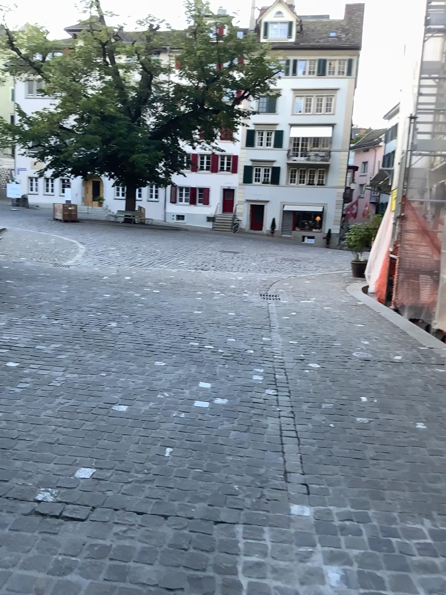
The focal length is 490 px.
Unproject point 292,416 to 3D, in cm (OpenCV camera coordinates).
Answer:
(49, 87, 342)

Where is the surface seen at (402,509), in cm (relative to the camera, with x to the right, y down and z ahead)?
(86, 104, 235)

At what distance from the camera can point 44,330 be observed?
4.98 metres

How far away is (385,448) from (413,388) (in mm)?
1250

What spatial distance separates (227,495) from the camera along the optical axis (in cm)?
239

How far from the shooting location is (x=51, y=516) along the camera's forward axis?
2.12m

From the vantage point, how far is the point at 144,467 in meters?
2.57

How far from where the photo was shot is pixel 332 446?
9.80 ft

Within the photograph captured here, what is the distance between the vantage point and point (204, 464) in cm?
266

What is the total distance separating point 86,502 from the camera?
222cm

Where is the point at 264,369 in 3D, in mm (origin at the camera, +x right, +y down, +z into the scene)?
(380, 700, 4391)

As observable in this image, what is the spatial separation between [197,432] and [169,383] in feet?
2.84

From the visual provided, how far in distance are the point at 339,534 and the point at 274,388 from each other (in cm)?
183

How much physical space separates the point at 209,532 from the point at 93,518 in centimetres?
50

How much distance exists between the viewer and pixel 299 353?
4945 millimetres

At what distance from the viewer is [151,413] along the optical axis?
10.7ft

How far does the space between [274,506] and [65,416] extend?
1486 millimetres
